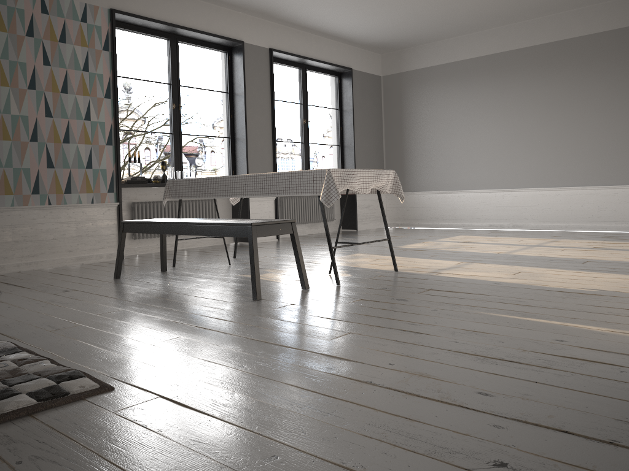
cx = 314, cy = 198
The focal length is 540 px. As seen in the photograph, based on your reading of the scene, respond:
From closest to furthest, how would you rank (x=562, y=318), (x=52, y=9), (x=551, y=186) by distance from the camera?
(x=562, y=318) < (x=52, y=9) < (x=551, y=186)

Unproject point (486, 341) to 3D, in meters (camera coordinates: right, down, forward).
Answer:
(0.69, 0.58, 2.19)

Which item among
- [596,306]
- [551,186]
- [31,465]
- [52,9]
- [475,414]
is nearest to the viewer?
[31,465]

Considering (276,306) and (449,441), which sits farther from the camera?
(276,306)

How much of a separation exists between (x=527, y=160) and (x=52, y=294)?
6.48 m

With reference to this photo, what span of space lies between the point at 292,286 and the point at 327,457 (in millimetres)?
2389

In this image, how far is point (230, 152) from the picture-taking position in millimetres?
7118

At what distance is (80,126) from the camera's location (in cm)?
542

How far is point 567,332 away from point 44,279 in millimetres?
3869

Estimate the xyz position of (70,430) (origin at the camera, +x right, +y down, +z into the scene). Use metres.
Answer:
(-0.66, 0.63, 1.47)

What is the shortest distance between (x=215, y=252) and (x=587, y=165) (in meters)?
5.04

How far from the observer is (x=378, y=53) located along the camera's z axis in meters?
9.35

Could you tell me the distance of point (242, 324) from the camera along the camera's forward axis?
2.62 metres

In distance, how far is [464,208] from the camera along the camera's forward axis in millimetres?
8478

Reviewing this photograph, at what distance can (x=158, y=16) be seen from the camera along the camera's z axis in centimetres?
611

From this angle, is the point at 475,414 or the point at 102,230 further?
the point at 102,230

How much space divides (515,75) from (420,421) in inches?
290

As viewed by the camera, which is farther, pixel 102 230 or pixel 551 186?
pixel 551 186

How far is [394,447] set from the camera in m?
1.31

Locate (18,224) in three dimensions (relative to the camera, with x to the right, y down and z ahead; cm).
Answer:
(-270, 24, 496)

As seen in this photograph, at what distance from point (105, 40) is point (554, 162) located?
234 inches

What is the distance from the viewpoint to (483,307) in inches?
111

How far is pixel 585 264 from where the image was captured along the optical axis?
4240mm
